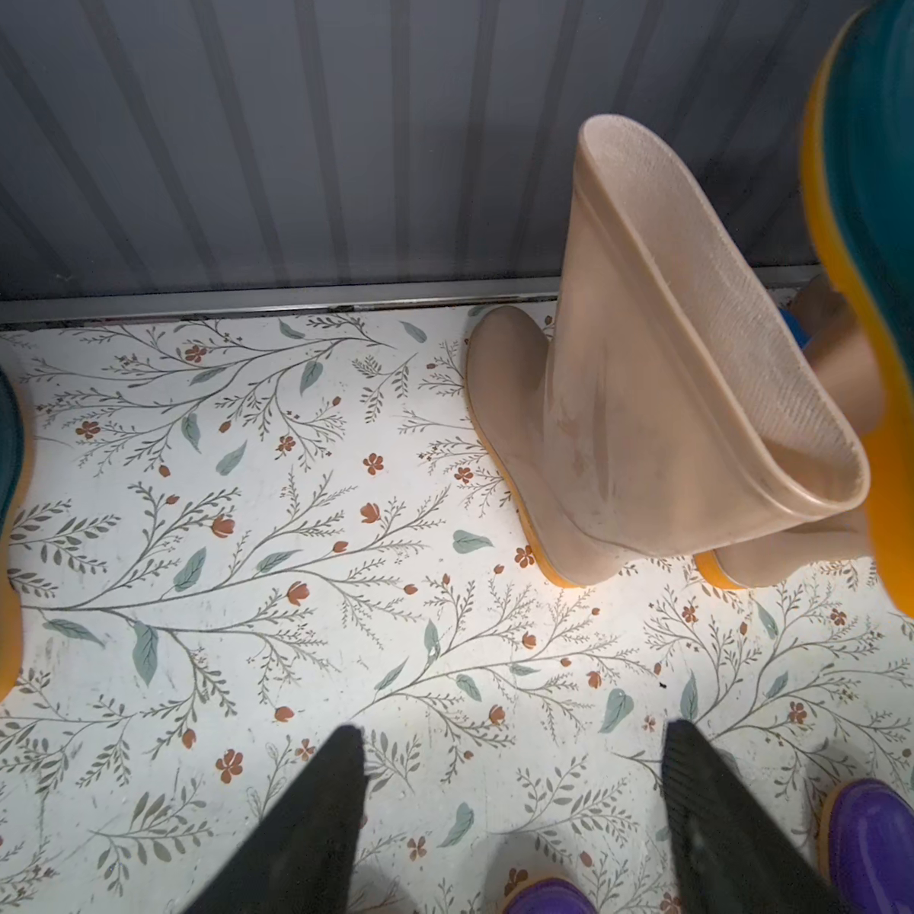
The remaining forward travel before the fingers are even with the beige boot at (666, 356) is 0.120 metres.
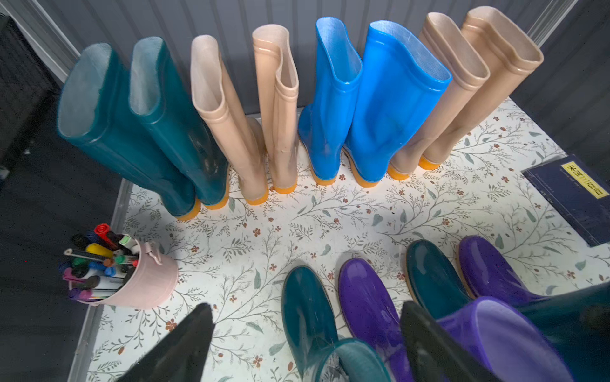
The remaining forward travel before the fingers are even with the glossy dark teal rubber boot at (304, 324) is 0.140 metres.
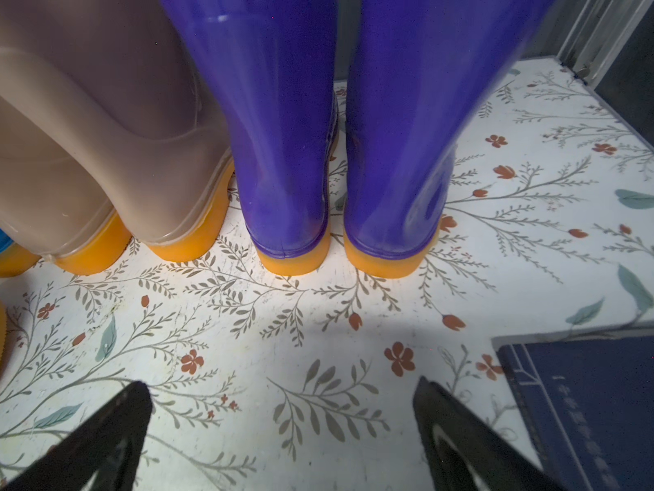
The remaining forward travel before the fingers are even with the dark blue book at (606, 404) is 0.019 metres.
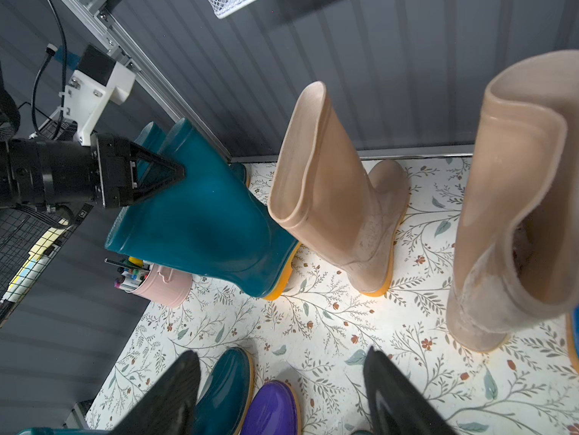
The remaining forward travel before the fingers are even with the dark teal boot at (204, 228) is 0.252 metres.
